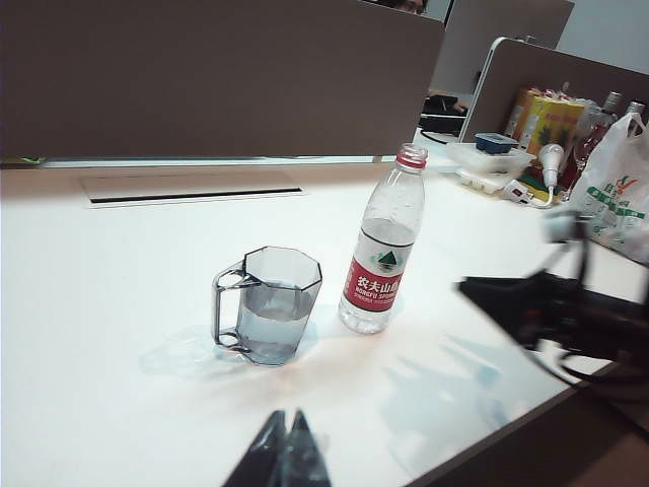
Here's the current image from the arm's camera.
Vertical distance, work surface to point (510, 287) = 15 cm.
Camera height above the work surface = 35 cm.
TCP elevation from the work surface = 27 cm.
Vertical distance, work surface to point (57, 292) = 0 cm.
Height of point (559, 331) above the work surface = 12 cm.
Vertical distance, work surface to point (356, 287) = 6 cm.
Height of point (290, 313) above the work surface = 7 cm.
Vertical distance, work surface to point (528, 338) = 12 cm.
